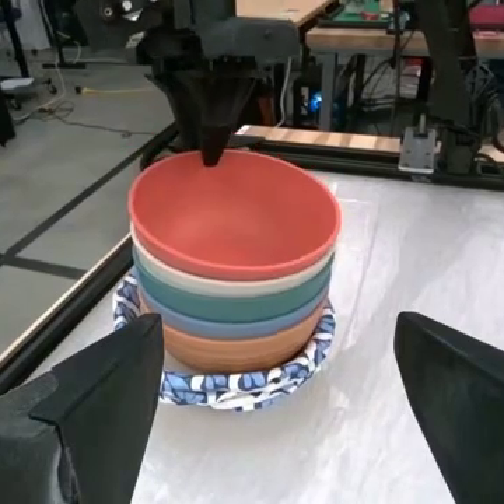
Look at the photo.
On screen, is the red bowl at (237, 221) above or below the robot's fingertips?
In the photo, the red bowl at (237, 221) is above the robot's fingertips.
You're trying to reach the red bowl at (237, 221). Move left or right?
From what I can see, left.
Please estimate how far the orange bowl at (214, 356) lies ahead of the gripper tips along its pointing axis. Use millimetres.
It's 185 millimetres.
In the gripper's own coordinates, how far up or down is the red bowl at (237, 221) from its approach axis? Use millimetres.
You'd move 51 millimetres down.
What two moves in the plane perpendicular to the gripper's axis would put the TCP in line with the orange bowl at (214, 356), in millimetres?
It's 27 millimetres left and 123 millimetres down.
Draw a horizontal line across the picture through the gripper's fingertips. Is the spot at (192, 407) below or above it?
The spot at (192, 407) appears below the gripper's fingertips in the picture.
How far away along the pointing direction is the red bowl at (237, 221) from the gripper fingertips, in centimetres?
28.2 centimetres in the pointing direction.
